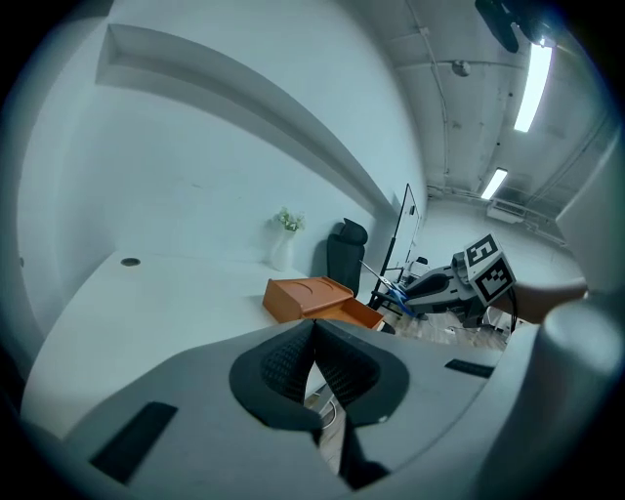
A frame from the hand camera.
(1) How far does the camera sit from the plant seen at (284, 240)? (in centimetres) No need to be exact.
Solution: around 73 centimetres
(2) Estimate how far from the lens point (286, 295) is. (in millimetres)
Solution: around 345 millimetres
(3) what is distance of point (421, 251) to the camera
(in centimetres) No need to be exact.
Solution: around 420 centimetres
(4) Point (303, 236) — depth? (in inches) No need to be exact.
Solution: around 37 inches
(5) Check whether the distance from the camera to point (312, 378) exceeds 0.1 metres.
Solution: yep
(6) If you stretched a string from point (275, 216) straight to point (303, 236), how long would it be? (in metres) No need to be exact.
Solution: around 0.25 metres
